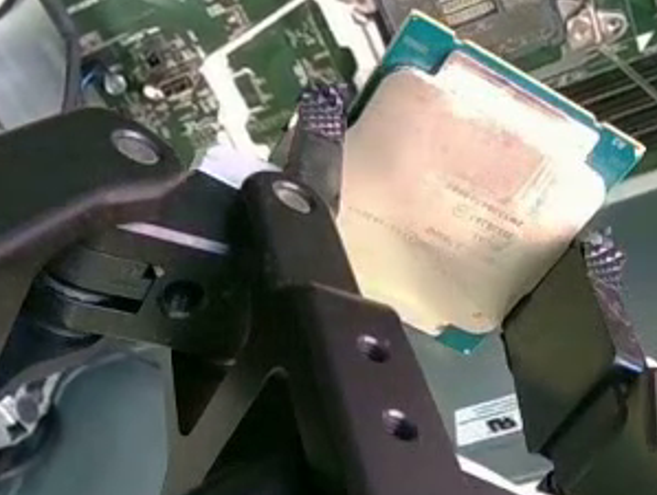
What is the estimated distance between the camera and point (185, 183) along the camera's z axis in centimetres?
11.2

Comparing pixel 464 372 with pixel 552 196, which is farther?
pixel 464 372

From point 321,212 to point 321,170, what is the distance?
17 mm

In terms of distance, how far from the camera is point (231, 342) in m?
0.11

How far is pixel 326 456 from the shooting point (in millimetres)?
74

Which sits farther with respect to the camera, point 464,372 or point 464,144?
point 464,372

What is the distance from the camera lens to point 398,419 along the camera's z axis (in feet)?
0.26

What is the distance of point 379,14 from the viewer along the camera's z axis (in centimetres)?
31.3

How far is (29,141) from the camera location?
0.318 feet

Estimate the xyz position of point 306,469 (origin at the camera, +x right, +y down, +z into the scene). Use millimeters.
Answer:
(-2, 20, 77)

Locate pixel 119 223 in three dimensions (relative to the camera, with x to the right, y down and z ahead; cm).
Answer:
(-2.3, -0.3, 9.9)

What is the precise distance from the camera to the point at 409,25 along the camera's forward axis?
0.444 feet

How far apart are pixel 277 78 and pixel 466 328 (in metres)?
0.20

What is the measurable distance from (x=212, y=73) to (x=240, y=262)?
0.19 m

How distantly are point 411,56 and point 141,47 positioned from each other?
0.707 feet

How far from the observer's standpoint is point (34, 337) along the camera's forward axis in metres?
0.10

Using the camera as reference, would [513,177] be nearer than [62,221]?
No

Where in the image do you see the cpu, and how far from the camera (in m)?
(488, 155), 0.137 m
